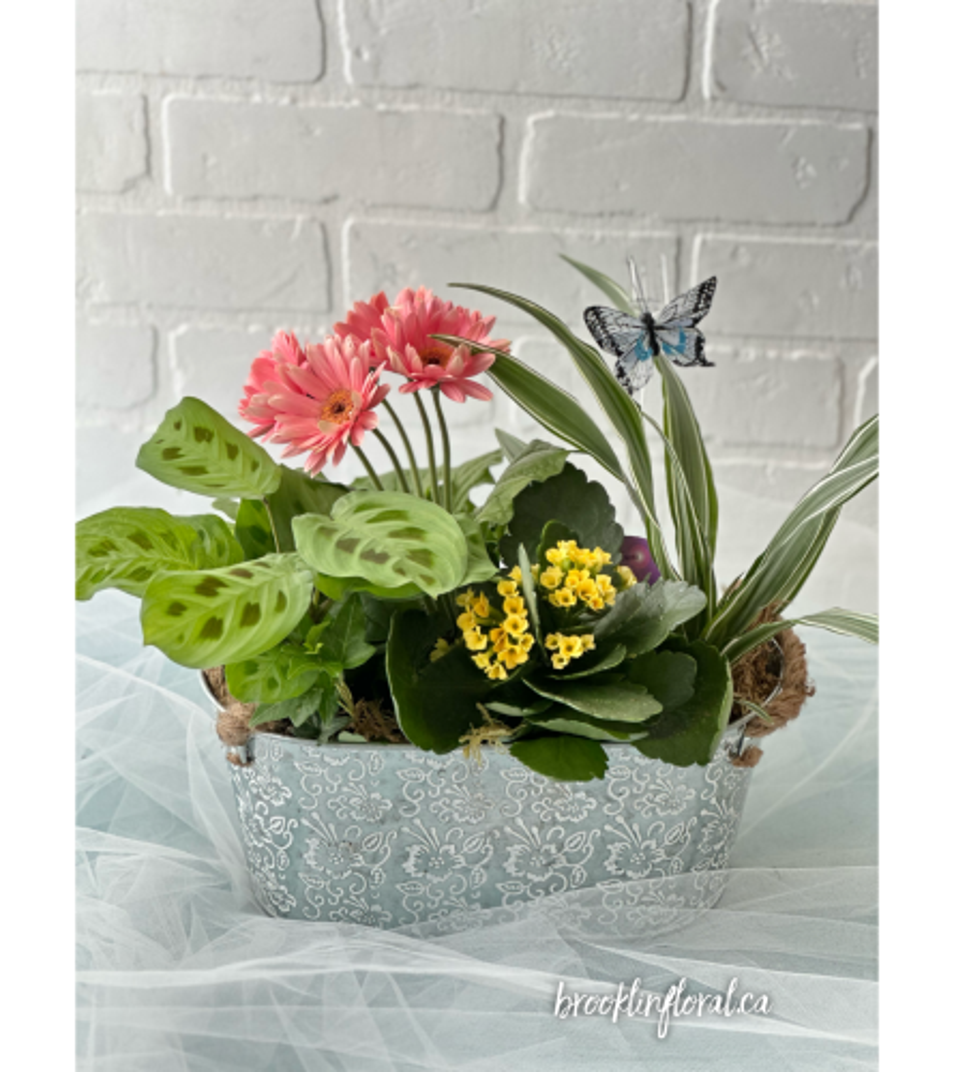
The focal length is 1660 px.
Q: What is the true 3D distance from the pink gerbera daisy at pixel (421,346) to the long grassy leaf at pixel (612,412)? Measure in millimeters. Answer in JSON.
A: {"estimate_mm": 111}
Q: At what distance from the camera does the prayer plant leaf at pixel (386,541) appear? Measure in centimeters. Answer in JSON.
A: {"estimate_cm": 78.2}
